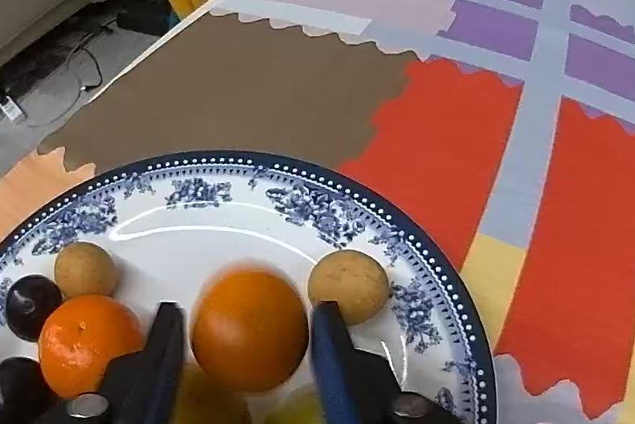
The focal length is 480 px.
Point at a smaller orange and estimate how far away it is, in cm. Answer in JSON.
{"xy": [91, 330], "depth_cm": 14.4}
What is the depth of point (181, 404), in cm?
11.5
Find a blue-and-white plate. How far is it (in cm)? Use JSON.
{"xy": [173, 218], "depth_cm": 20.9}
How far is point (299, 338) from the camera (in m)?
0.114
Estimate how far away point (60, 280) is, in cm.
17.7
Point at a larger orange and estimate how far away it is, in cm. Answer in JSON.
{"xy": [250, 326], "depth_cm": 10.9}
